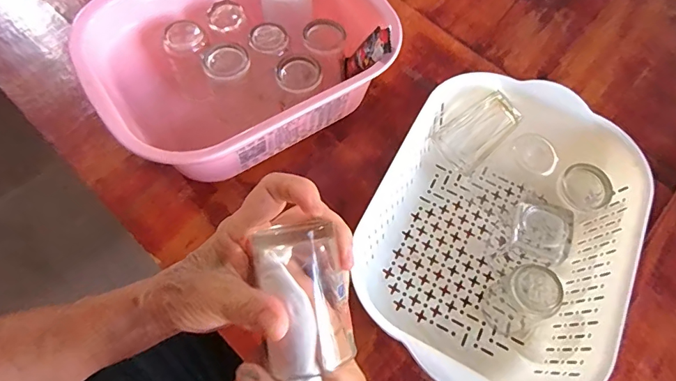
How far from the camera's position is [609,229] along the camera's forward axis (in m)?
0.416

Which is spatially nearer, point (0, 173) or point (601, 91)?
point (601, 91)

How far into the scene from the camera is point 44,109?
53.7 centimetres

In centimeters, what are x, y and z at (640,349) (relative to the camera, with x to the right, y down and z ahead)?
(29.0, 15.2, 41.4)

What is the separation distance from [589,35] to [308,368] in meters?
0.608

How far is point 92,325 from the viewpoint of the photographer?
11.78 inches

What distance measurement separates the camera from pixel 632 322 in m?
0.426

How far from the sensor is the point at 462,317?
44.3 centimetres

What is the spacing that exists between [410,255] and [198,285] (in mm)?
256

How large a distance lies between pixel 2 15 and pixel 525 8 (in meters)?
0.721

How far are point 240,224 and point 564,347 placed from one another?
30.8 cm

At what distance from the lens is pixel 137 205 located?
1.608 feet

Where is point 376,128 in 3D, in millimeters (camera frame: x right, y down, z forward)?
(49, -77, 544)

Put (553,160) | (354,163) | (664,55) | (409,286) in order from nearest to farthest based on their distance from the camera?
1. (553,160)
2. (409,286)
3. (354,163)
4. (664,55)

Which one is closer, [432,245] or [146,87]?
[432,245]

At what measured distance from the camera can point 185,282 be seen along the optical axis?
27.2 centimetres

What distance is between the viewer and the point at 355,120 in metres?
0.543

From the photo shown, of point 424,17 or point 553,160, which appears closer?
point 553,160

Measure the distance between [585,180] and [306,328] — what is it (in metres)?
0.337

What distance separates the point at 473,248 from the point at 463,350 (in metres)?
0.107

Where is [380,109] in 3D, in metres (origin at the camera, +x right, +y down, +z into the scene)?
(0.055, -0.102, 0.554)

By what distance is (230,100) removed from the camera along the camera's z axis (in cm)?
53.9

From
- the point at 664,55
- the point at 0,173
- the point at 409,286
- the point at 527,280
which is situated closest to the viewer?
the point at 527,280
